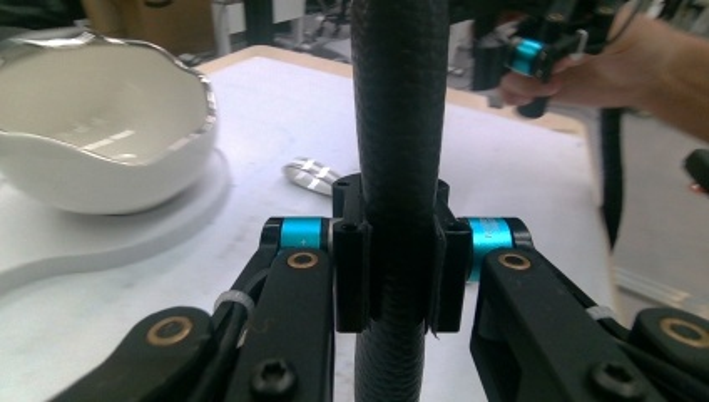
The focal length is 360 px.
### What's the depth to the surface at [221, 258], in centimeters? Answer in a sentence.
The depth of the surface at [221, 258] is 25.2 cm.

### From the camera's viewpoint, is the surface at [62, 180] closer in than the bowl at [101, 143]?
yes

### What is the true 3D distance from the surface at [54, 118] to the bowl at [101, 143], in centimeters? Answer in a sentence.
Taking depth into account, the surface at [54, 118] and the bowl at [101, 143] are 3.3 cm apart.

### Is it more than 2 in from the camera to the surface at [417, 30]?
yes

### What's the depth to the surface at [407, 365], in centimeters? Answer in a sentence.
Measured from the camera, the surface at [407, 365] is 9.6 cm away.

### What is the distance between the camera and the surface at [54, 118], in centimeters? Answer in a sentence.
The depth of the surface at [54, 118] is 25.6 cm.

